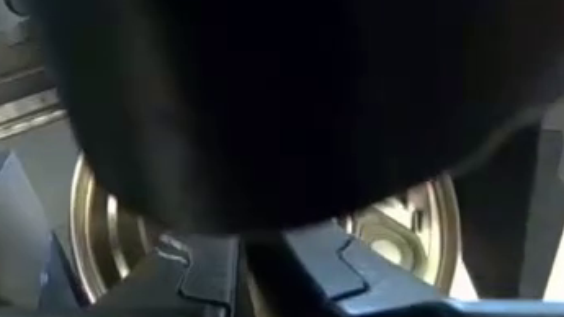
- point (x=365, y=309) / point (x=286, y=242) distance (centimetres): 2.0
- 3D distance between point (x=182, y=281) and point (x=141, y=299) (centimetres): 0.6
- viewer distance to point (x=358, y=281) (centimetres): 6.6
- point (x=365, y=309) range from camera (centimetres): 5.9
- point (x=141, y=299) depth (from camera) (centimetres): 5.8
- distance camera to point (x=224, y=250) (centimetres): 7.2
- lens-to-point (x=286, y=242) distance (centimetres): 7.7
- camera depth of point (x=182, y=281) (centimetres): 6.3
